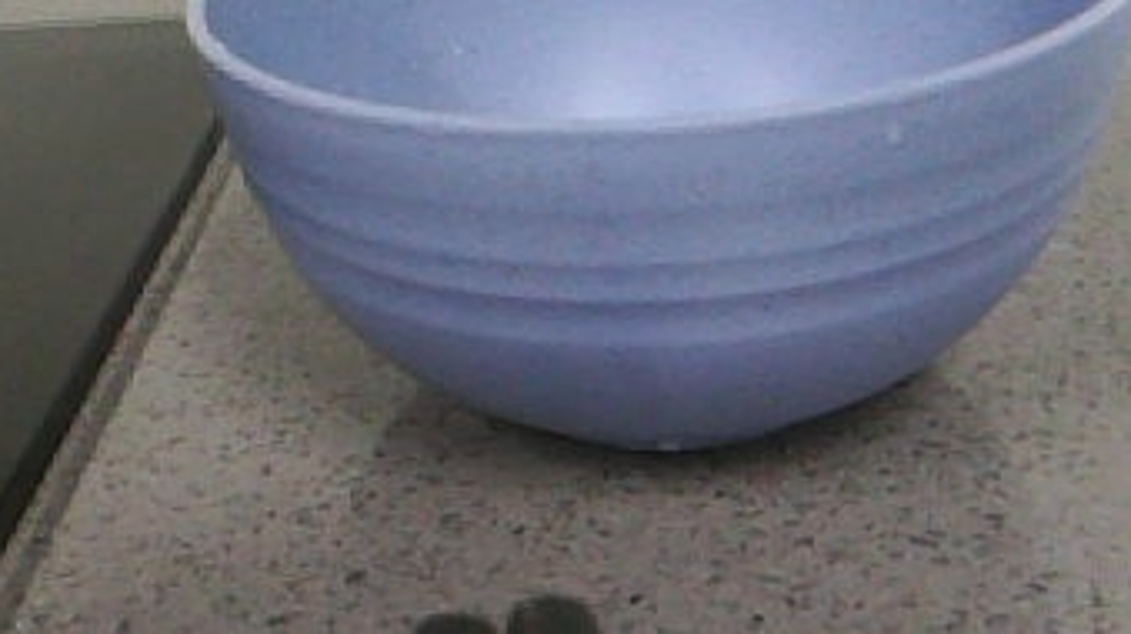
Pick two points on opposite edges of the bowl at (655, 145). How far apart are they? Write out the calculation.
Physical span ≈ 12.1 cm
Edges: (249, 178), (1104, 112)
Apparent span = sqrt((1104 - 249)^2 + (178 - 112)^2) = 858 px
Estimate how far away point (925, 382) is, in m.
0.28
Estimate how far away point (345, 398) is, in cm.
29.2
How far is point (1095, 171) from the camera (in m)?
0.35
